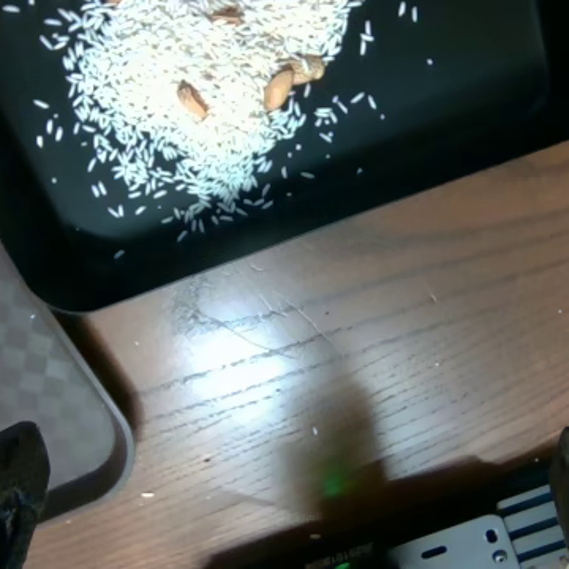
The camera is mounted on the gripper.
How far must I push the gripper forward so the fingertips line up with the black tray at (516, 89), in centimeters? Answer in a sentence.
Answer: The gripper's remaining advance to be level with the black tray at (516, 89) is 19.2 cm.
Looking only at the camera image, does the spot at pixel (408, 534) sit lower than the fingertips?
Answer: Yes.
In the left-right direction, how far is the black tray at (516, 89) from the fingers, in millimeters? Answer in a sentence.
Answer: The lateral shift required before the jaws line up with the black tray at (516, 89) is 107 mm right.
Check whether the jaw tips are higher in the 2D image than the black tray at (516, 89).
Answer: No.
